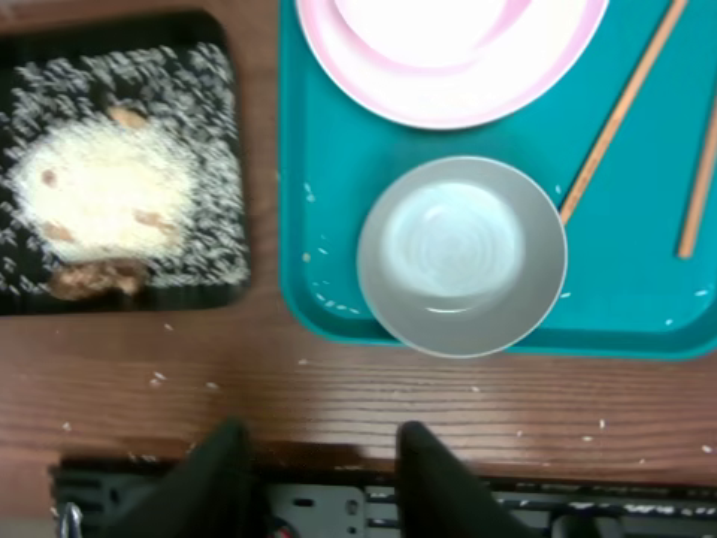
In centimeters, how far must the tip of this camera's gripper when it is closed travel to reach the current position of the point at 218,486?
2.8

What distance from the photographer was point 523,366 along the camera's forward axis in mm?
348

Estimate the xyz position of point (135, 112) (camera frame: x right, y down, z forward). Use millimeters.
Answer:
(-156, -109, 328)

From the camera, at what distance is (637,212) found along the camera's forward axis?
1.062 ft

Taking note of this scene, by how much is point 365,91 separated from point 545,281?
0.538 ft

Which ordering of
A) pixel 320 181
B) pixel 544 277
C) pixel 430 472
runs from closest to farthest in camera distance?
pixel 430 472
pixel 544 277
pixel 320 181

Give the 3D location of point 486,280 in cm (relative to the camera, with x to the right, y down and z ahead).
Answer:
(8.5, 0.8, 33.2)

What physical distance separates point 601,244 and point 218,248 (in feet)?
0.850

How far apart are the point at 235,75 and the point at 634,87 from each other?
0.833 feet

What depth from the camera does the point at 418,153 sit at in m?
0.325

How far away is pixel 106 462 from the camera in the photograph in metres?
0.379

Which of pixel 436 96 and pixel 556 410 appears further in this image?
pixel 556 410

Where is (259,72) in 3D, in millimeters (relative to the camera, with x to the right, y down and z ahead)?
(-68, -133, 324)

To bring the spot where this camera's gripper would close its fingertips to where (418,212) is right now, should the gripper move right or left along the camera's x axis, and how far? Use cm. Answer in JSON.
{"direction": "right", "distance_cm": 4.6}

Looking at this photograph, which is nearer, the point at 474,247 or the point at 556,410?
the point at 474,247

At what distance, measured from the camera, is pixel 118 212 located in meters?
0.340

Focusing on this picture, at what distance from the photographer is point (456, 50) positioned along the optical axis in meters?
0.309

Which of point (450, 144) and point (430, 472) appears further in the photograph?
point (450, 144)

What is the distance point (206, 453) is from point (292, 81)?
28.5 centimetres

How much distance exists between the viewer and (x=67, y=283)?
34.2cm

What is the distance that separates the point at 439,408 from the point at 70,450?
0.299 meters

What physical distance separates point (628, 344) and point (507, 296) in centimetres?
8.8

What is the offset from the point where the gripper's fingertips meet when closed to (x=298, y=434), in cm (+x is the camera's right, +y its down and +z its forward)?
(-3.8, 9.1, 27.0)

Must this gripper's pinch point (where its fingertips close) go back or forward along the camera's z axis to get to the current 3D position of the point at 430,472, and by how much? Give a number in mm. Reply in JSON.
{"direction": "back", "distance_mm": 23}

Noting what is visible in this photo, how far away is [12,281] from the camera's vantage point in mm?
354

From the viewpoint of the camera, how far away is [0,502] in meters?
0.392

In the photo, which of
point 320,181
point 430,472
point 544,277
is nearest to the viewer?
point 430,472
